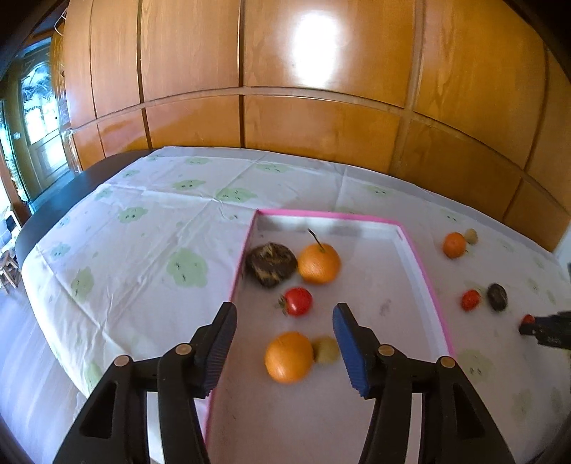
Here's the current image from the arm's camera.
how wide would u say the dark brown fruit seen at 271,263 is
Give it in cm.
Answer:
4.2
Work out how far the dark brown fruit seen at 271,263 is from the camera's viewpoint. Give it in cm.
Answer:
20.0
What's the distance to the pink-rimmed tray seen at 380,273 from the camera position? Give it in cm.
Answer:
22.3
